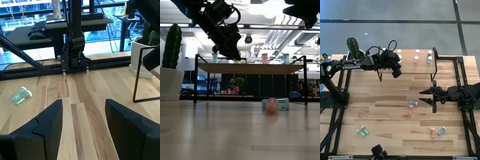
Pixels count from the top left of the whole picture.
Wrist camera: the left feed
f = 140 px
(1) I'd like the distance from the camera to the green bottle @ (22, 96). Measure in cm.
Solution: 51.7cm.
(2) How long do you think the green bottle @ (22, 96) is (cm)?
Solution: 6.7cm.
